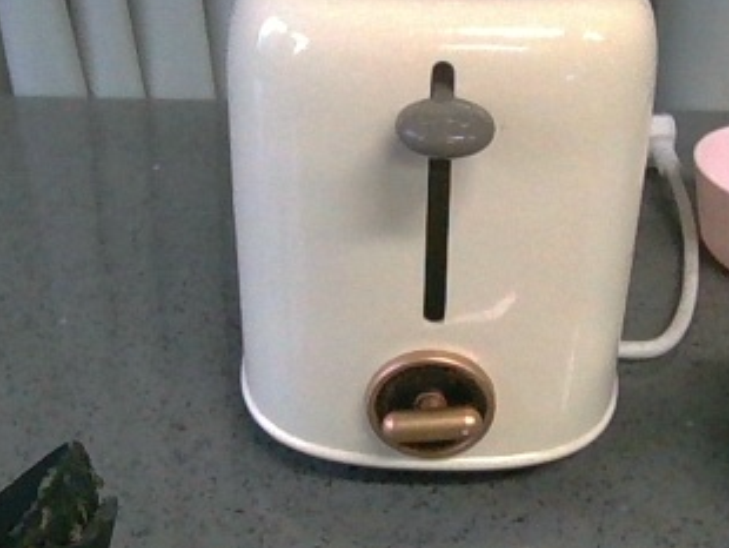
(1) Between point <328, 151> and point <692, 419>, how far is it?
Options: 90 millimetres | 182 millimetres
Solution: 182 millimetres
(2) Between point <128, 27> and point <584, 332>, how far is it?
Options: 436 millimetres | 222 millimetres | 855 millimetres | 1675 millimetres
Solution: 436 millimetres
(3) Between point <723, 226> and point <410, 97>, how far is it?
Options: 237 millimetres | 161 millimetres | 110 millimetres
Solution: 237 millimetres
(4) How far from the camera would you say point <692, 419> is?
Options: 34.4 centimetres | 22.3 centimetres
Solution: 34.4 centimetres
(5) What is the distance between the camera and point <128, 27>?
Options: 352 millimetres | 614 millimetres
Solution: 614 millimetres
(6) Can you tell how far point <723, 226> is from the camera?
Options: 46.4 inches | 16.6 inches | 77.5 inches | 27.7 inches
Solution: 16.6 inches
